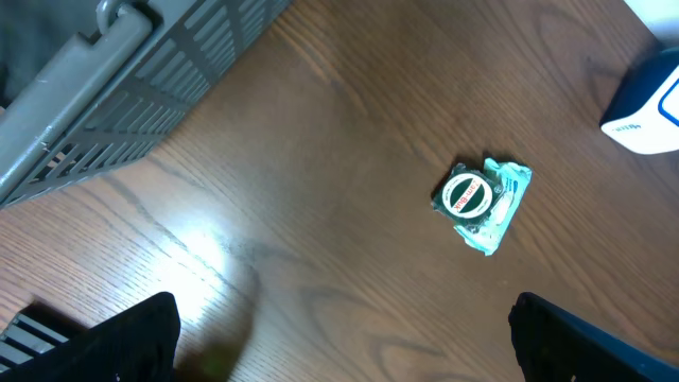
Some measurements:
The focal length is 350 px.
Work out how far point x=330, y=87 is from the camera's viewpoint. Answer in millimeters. 401 mm
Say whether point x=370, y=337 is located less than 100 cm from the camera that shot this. Yes
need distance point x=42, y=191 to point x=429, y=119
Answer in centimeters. 37.5 cm
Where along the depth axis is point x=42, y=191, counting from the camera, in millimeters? 194 mm
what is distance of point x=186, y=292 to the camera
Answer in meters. 0.392 m
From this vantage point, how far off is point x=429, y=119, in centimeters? 42.8 cm
